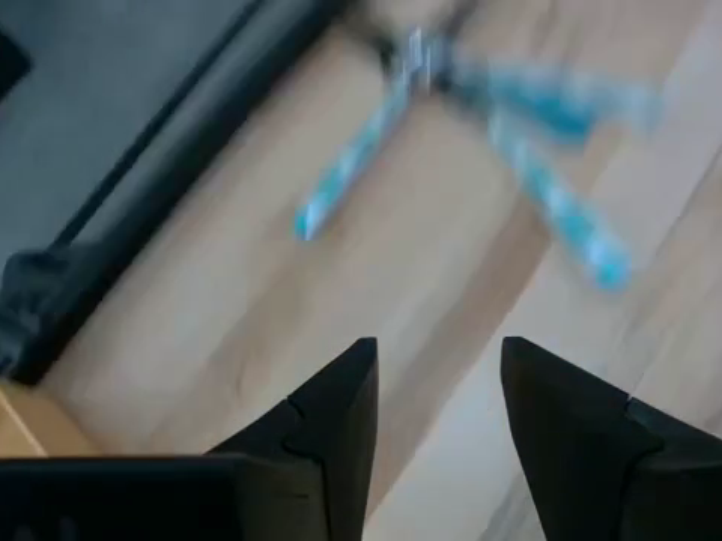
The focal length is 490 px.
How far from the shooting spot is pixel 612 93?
26.2cm

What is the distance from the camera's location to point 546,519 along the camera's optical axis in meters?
0.081

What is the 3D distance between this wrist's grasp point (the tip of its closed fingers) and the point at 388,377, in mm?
140

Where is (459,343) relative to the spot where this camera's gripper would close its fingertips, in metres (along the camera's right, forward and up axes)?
(0.031, 0.130, -0.016)

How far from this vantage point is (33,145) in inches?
76.16

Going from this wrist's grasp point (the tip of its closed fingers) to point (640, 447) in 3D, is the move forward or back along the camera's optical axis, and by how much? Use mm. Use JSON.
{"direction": "back", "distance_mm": 51}

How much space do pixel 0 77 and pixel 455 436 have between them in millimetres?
2582

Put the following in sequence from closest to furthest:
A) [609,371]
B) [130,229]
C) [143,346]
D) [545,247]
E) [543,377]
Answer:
[543,377] < [609,371] < [545,247] < [143,346] < [130,229]

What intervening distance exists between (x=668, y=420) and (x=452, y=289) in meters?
0.187

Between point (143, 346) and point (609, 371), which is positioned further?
point (143, 346)

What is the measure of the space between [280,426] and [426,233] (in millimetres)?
212

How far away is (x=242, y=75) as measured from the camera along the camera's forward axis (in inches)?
13.64

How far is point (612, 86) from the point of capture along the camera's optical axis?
0.866ft

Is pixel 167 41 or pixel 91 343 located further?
pixel 167 41

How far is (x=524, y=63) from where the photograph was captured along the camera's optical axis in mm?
291

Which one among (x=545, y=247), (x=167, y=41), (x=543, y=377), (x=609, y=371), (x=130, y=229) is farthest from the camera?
(x=167, y=41)

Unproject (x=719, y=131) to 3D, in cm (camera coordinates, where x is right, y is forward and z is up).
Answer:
(18.2, 23.3, 7.1)

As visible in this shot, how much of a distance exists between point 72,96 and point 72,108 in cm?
6.7

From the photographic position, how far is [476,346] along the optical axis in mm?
235

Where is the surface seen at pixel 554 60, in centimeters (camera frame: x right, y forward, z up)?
(11.6, 28.4, 12.6)

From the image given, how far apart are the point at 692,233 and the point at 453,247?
11.5 centimetres

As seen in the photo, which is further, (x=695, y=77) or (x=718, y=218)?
(x=695, y=77)

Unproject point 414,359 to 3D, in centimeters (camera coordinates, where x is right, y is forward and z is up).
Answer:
(2.7, 24.3, -4.5)

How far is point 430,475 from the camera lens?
0.720 feet

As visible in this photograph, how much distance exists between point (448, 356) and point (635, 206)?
0.120m

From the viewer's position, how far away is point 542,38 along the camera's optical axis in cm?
29.4

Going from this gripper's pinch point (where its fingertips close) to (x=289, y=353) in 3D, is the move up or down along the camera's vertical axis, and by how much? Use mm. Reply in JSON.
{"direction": "down", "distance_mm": 25}
